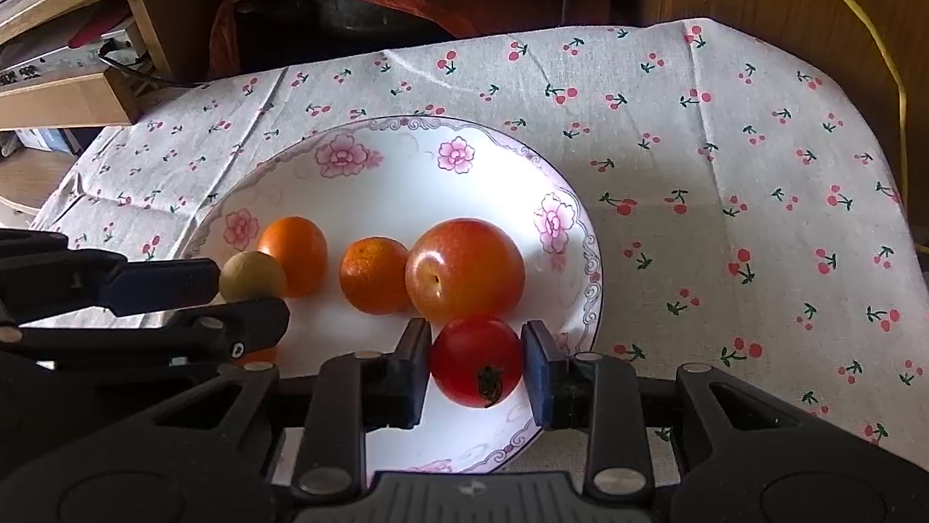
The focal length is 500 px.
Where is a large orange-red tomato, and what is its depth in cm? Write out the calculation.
Location: (466, 269)
Edge pixels: (405, 280), (523, 259)
Apparent span = sqrt((523 - 405)^2 + (280 - 259)^2) = 120 px
Physical span: about 4.3 cm
Distance = focal length * physical span / apparent span = 500 * 4.3 / 120 = 17.9 cm
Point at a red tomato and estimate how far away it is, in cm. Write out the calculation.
Location: (476, 363)
Edge pixels: (475, 317), (475, 407)
Apparent span = 407 - 317 = 90 px
Physical span: about 2.5 cm
Distance = focal length * physical span / apparent span = 500 * 2.5 / 90 = 13.9 cm
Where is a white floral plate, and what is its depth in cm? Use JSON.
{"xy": [368, 177], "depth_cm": 24.6}
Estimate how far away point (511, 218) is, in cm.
21.9
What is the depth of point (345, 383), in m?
0.085
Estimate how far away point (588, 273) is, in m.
0.175
